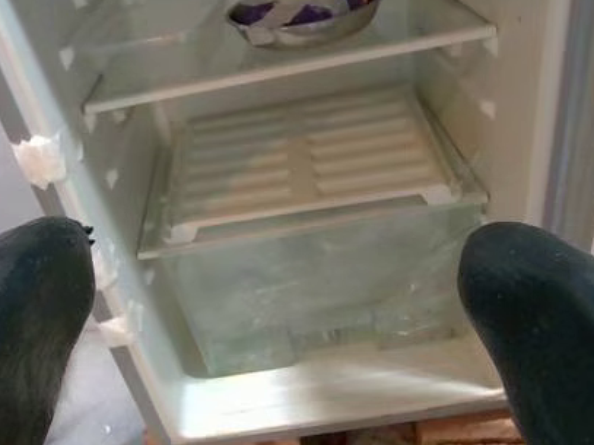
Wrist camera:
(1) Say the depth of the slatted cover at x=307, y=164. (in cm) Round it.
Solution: 71
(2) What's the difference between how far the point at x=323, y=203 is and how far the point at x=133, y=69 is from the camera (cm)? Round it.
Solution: 10
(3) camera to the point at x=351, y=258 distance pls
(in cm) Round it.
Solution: 69
